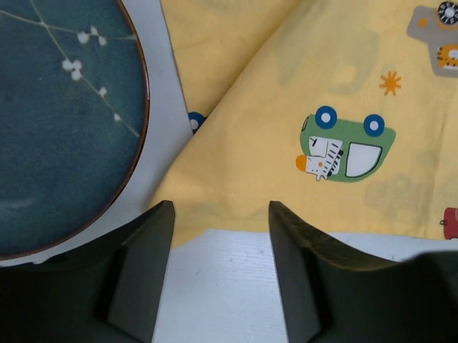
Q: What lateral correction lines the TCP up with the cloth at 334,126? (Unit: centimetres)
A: It's 9.0 centimetres right.
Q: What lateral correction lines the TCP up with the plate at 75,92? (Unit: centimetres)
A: It's 9.8 centimetres left.
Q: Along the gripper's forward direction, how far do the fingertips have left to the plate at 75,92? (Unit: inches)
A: Approximately 3.1 inches.
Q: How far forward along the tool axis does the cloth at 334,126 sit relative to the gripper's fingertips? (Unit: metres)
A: Estimated 0.091 metres.
